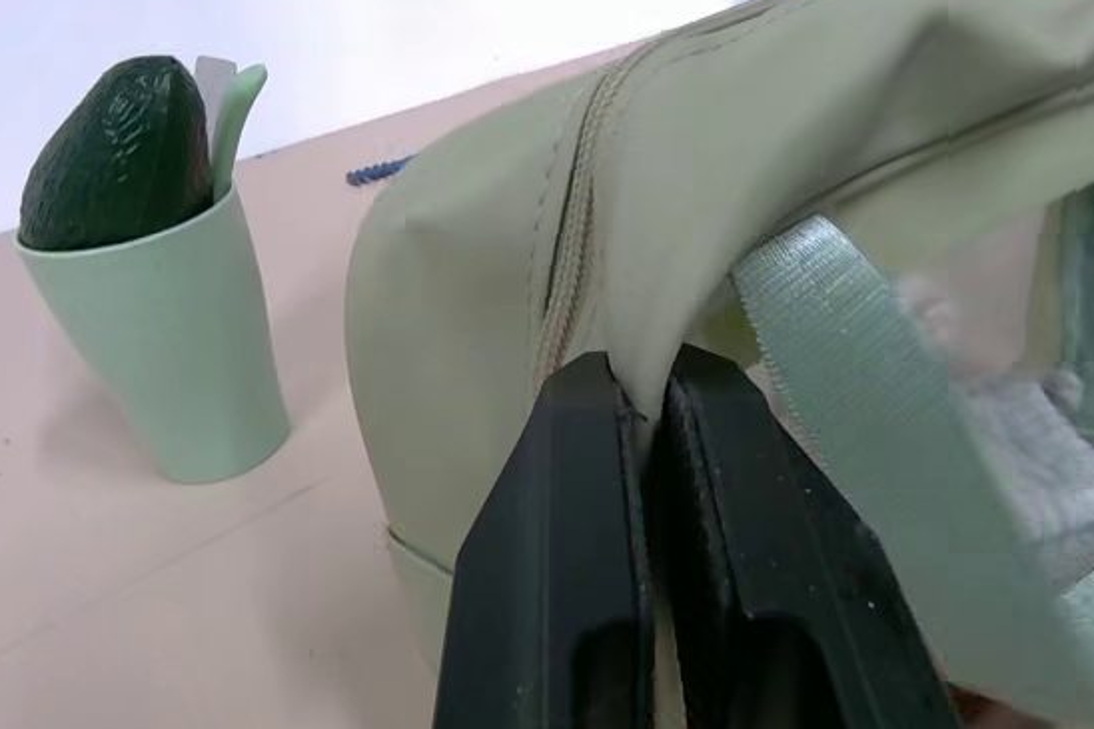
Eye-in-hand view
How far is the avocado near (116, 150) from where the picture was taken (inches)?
Approx. 9.7 in.
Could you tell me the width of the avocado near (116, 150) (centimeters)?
Approx. 5.3 cm.
